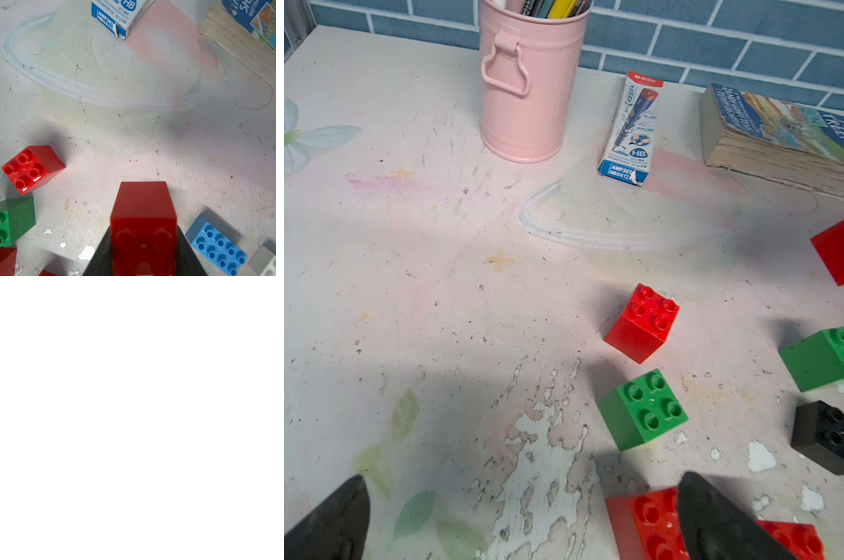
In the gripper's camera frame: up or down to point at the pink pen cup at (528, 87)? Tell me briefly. Up from the camera's view.
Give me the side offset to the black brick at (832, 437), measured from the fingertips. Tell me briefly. 204 millimeters to the right to line up with the black brick at (832, 437).
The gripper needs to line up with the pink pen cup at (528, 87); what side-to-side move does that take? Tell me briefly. It's 6 millimeters to the right.
